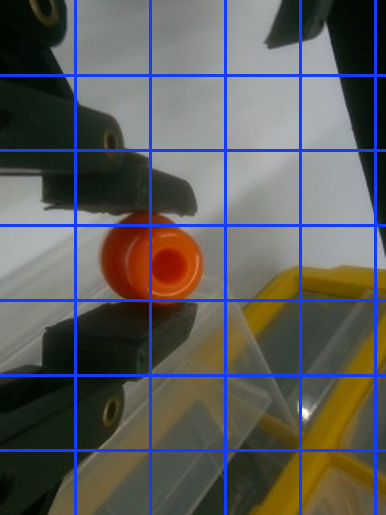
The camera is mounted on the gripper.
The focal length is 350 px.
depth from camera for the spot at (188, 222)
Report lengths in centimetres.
roughly 27.1 centimetres
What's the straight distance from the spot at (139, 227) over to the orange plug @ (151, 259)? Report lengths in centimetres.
roughly 0.9 centimetres
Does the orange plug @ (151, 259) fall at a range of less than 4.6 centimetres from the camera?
no
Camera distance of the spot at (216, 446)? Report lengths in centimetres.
roughly 18.1 centimetres
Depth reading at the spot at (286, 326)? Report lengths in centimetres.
roughly 28.7 centimetres
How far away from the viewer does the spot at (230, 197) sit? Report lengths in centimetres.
roughly 29.6 centimetres
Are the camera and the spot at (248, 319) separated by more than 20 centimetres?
yes
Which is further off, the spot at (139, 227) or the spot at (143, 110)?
the spot at (143, 110)
